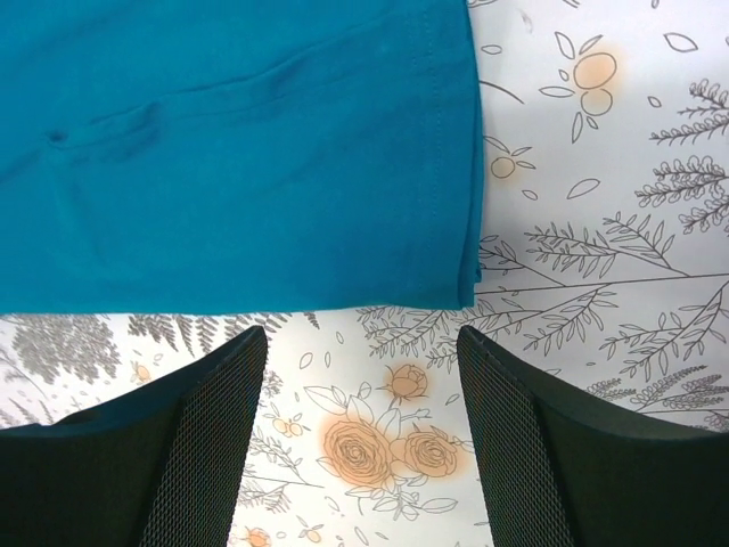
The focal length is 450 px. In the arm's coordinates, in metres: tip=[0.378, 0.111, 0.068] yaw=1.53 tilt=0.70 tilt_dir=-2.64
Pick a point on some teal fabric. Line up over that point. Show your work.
Teal fabric: at (219, 156)
Where the gripper would land: (409, 291)
Offset right in the image: about -0.097 m
Offset up in the image: about 0.055 m
Image right, in the arm's axes = (cos(yaw), sin(yaw)) = (cos(1.53), sin(1.53)) = (0.041, 0.999)
Image up, in the arm's axes = (-sin(yaw), cos(yaw)) = (-0.999, 0.041)
Move = offset right * image right + offset up * image up = -0.097 * (0.041, 0.999) + 0.055 * (-0.999, 0.041) = (-0.059, -0.095) m
New position = tip + move = (0.378, 0.111) + (-0.059, -0.095) = (0.319, 0.016) m
Distance to move = sqrt((-0.059)^2 + (-0.095)^2) = 0.112 m
Already lined up (within 0.02 m)? 0.112 >= 0.02, so no
